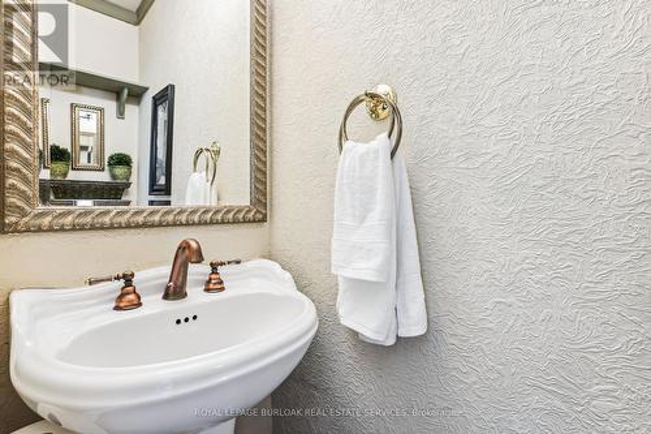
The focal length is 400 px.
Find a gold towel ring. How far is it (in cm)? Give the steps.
Location: (392, 123)
Edges: (344, 116), (401, 119)
Apparent size = sqrt((401 - 344)**2 + (119 - 116)**2) = 57 px
True size ~ 11.3 cm
Depth = focal length * true size / apparent size = 400 * 11.3 / 57 = 79.3 cm
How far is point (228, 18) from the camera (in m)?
1.10
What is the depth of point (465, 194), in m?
0.73
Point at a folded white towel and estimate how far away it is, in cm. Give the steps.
Location: (376, 246)
Edges: (366, 145), (387, 343)
Apparent size = sqrt((387 - 366)**2 + (343 - 145)**2) = 199 px
True size ~ 39.5 cm
Depth = focal length * true size / apparent size = 400 * 39.5 / 199 = 79.4 cm
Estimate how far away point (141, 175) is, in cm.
94.3
